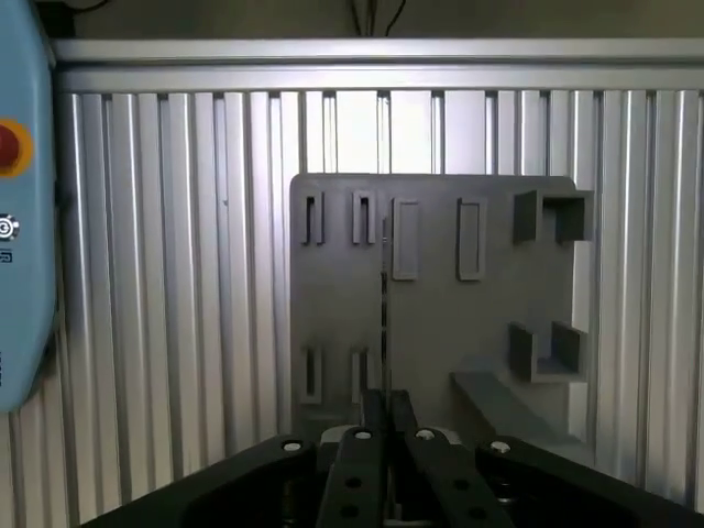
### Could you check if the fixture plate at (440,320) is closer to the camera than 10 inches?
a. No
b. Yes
a

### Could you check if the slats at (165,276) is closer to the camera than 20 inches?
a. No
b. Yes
b

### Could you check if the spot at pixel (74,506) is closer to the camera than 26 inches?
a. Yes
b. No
a

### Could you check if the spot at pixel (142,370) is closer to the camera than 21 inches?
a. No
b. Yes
b

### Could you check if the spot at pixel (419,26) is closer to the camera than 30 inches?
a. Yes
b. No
b

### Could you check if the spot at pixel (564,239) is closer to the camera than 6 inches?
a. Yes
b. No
b

